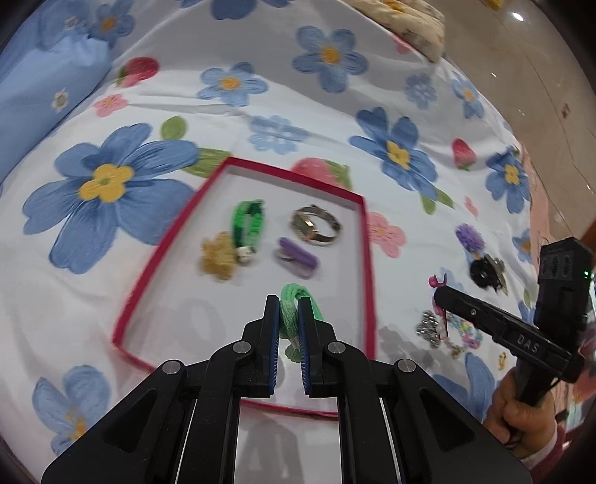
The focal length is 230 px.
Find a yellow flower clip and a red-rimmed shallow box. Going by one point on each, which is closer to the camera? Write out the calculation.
Yellow flower clip: at (218, 257), depth ≈ 20.5 cm
Red-rimmed shallow box: at (363, 238), depth ≈ 28.0 cm
Compare the depths: 20.5 < 28.0
Closer: yellow flower clip
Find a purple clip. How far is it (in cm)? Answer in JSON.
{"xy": [298, 257], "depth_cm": 23.5}
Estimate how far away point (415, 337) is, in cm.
22.3
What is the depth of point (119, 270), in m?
0.174
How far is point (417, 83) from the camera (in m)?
0.417
